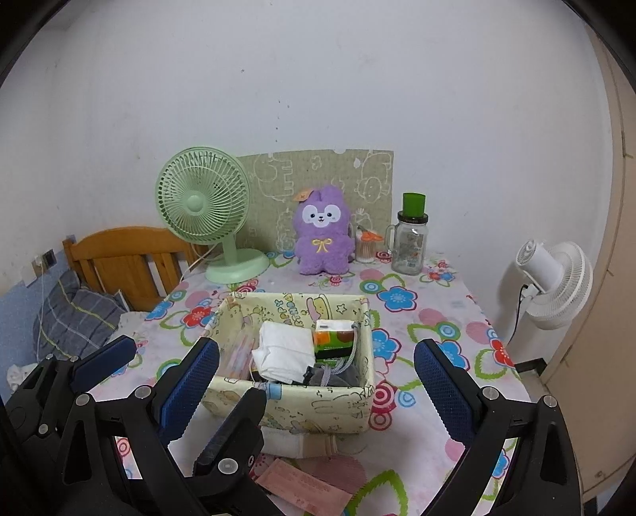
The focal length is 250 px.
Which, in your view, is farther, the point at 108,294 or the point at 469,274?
the point at 108,294

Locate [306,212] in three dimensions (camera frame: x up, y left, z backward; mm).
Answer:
(145, 22, -578)

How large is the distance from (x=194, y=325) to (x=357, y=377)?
33.6 cm

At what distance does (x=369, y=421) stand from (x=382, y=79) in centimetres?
70.8

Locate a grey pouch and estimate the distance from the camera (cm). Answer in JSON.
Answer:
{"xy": [342, 375], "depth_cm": 25.9}

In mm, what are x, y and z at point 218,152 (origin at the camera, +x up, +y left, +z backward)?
(229, 185, -401)

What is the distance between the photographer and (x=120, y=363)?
11.5 cm

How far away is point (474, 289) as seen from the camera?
2.337 ft

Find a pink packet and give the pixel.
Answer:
(301, 486)

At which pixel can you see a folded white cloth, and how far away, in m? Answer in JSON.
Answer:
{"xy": [284, 349], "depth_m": 0.281}

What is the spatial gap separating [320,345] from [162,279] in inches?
29.79

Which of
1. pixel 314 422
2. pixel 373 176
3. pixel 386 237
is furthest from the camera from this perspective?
pixel 386 237

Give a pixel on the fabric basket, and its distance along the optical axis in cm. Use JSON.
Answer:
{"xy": [318, 400], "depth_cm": 19.7}

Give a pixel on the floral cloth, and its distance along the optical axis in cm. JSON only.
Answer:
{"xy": [433, 301], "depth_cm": 45.2}

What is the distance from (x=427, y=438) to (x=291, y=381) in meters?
0.178

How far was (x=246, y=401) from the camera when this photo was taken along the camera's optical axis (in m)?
0.093

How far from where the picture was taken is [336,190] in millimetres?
604

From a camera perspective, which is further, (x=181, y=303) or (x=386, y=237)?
(x=386, y=237)

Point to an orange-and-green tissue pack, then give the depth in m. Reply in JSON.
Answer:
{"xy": [334, 341], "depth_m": 0.292}

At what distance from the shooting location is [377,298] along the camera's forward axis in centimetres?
48.0

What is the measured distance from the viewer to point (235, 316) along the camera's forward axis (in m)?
0.339

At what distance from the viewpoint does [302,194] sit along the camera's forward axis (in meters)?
0.609

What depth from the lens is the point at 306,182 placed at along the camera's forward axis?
620 millimetres
